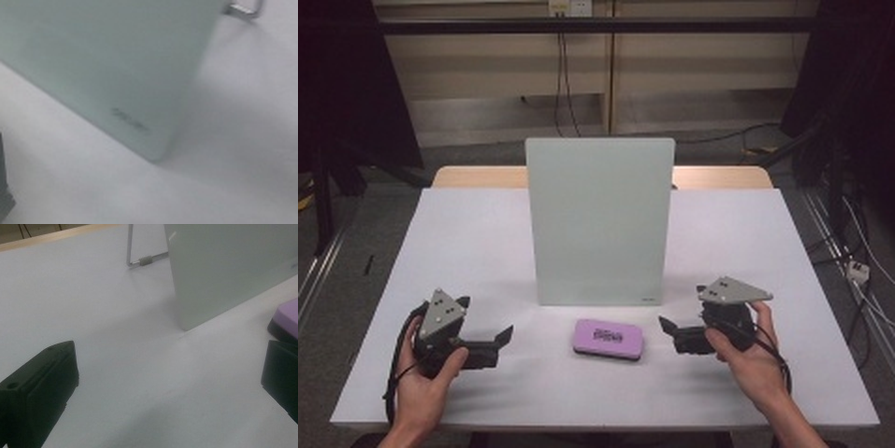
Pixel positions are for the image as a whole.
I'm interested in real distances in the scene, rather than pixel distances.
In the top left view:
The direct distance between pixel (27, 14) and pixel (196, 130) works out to 10.7 centimetres.
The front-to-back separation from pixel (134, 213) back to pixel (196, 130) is 3.3 centimetres.
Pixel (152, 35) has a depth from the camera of 14.9 centimetres.
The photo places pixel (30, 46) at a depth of 19.0 centimetres.
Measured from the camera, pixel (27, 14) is 18.4 centimetres away.
